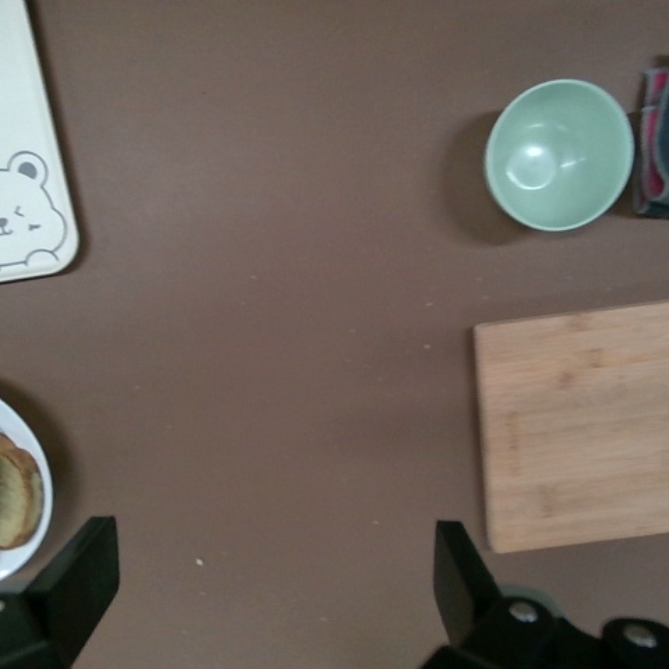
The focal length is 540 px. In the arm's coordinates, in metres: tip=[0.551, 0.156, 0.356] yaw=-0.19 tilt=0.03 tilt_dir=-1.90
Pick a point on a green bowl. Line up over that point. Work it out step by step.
Green bowl: at (559, 145)
Where the gripper would land: (303, 343)
Error right in the picture ≈ 0.229 m
Error up in the picture ≈ 0.176 m
Picture right, in the arm's axes = (cos(yaw), sin(yaw)) = (cos(-0.19), sin(-0.19)) = (0.982, -0.189)
Picture up, in the arm's axes = (-sin(yaw), cos(yaw)) = (0.189, 0.982)
Move = error right × picture right + error up × picture up = 0.229 × (0.982, -0.189) + 0.176 × (0.189, 0.982) = (0.258, 0.130) m
New position = tip + move = (0.551, 0.156) + (0.258, 0.130) = (0.809, 0.286) m
Length of the move = √(0.258² + 0.130²) = 0.289 m
Already lined up (within 0.02 m)? 0.289 ≥ 0.02, so no
